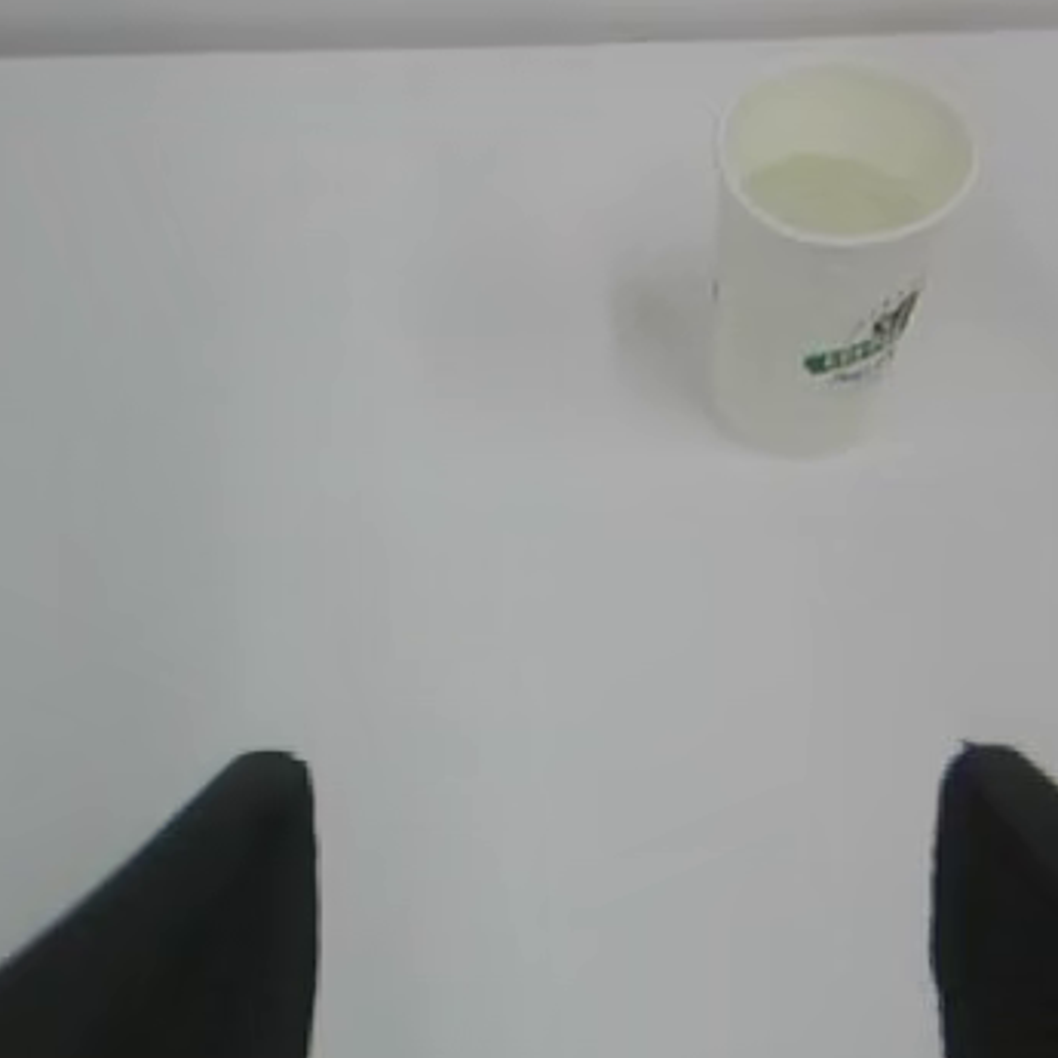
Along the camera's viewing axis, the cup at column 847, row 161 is 48.7 centimetres out.
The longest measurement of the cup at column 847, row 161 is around 12.3 centimetres.
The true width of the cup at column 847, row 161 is 6.4 centimetres.
